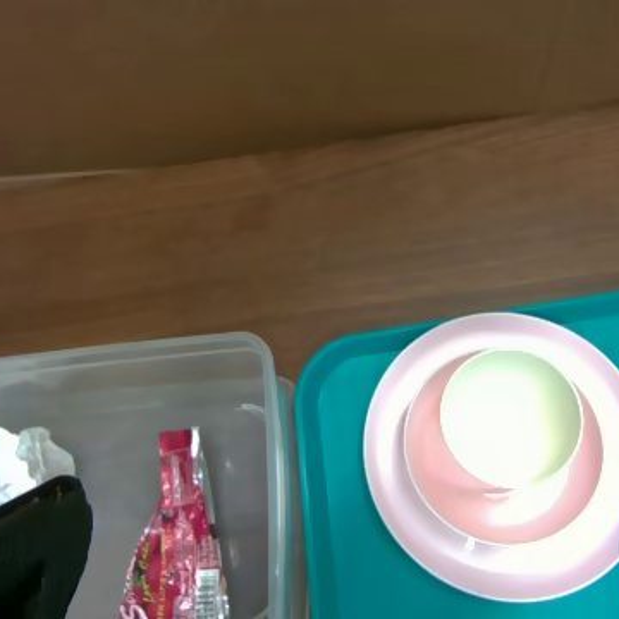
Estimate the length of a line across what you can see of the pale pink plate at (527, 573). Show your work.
Actual span ≈ 18.2 cm
Edges: (448, 582), (561, 329)
Span in the image = √((561 − 448)² + (582 − 329)²) = 277 px
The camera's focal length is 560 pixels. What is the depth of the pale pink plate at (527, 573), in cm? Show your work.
Distance from the camera = focal length × actual span / span in the image = 560 × 18.2 / 277 = 36.8 cm
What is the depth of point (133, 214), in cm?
50.9
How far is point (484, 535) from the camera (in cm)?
33.3
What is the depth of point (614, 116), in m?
0.484
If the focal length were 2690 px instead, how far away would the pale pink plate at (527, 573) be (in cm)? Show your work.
Distance from the camera = focal length × actual span / span in the image = 2690 × 18.2 / 277 = 176.7 cm
